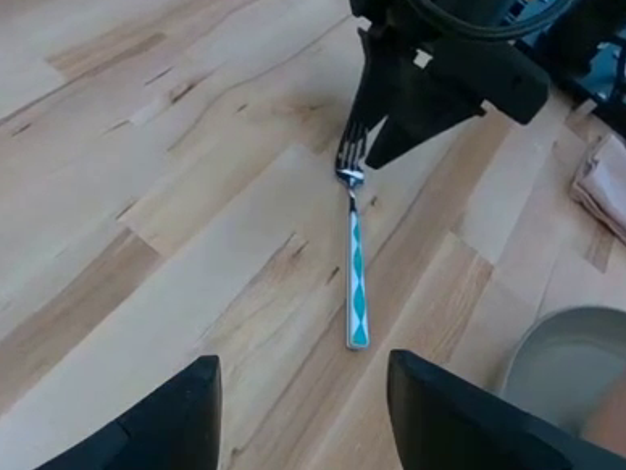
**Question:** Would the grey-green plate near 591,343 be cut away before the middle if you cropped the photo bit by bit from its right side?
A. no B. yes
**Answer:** B

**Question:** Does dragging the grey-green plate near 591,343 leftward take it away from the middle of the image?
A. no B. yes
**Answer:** A

